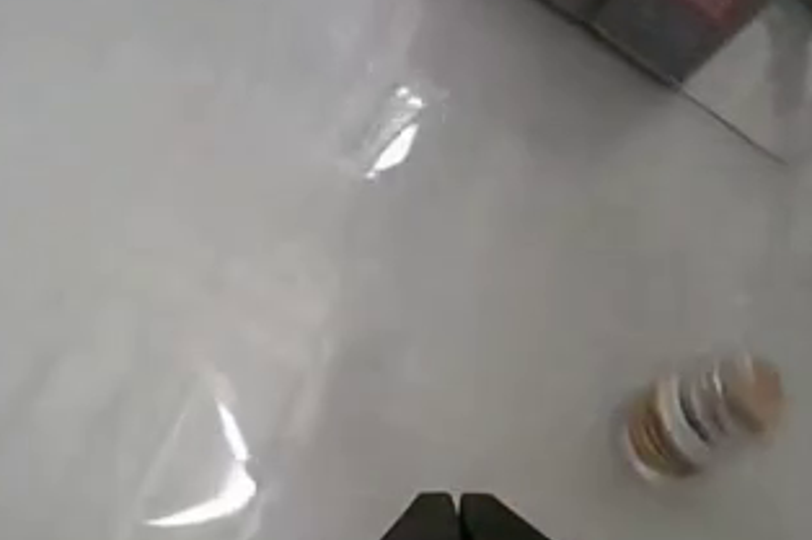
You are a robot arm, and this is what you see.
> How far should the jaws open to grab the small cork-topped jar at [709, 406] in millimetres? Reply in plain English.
Side to side, the width of the small cork-topped jar at [709, 406] is about 32 mm.
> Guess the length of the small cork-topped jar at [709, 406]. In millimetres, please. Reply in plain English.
End to end, the small cork-topped jar at [709, 406] spans about 61 mm.
